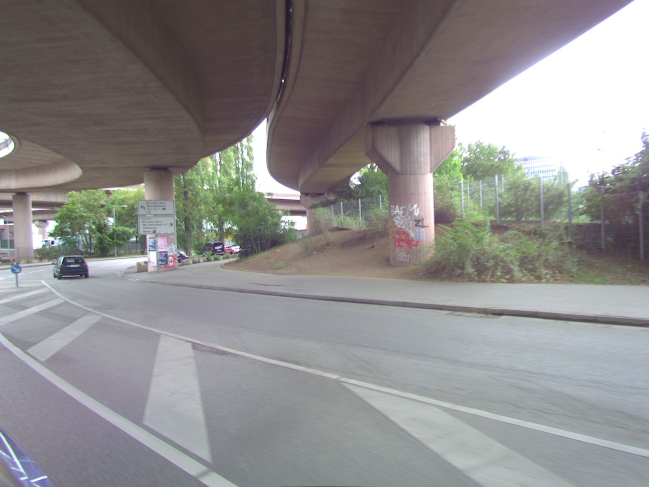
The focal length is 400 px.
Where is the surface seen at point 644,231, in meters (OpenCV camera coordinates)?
(9.98, -0.35, 12.56)

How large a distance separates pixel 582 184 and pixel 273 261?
55.8ft

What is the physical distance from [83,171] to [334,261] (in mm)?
20443

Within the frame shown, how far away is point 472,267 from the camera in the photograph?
522 inches

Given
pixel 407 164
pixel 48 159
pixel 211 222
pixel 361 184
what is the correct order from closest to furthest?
pixel 407 164
pixel 48 159
pixel 361 184
pixel 211 222

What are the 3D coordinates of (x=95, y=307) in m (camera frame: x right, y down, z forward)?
(-6.36, 1.75, 11.32)

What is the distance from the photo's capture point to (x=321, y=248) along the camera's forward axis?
24.7 m

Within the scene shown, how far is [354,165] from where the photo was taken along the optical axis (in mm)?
32466

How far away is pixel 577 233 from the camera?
599 inches

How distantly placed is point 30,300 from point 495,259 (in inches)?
625

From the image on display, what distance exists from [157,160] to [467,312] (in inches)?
922

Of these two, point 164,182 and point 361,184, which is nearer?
point 164,182

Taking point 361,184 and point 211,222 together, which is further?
point 211,222

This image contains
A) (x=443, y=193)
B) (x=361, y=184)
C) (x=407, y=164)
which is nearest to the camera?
(x=407, y=164)

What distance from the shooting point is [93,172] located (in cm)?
2981

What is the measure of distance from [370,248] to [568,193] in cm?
950

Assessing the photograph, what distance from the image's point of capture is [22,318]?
9.69 m

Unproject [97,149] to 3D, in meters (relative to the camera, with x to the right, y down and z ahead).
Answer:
(-11.63, -4.70, 20.87)

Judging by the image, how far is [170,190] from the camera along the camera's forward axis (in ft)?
95.5

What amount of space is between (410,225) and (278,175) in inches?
1659

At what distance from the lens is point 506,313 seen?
27.4ft

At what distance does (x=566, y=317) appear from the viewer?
7.72 metres

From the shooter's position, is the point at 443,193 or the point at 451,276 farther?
the point at 443,193
